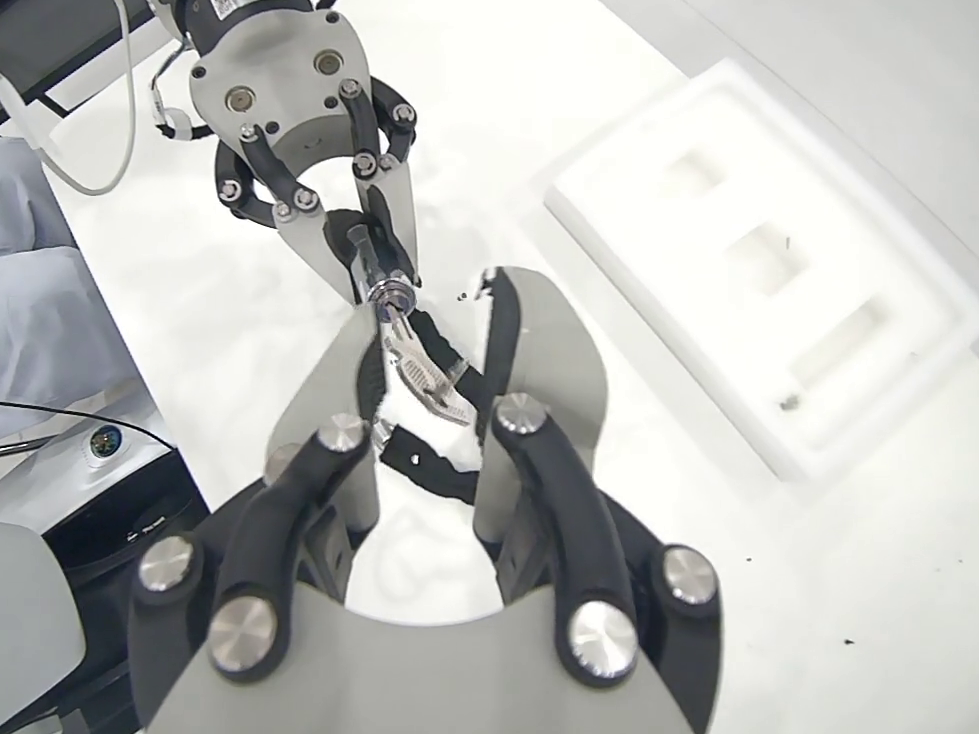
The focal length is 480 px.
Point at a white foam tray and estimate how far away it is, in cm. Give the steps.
Position in the image: (809, 309)
Endpoints: (639, 114), (904, 416)
Apparent size = √((904 − 639)² + (416 − 114)²) = 402 px
True size ≈ 31.9 cm
Distance = focal length × true size / apparent size = 480 × 31.9 / 402 = 38.1 cm
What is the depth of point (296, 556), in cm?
6.8
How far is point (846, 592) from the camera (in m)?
0.34
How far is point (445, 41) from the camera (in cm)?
50.7
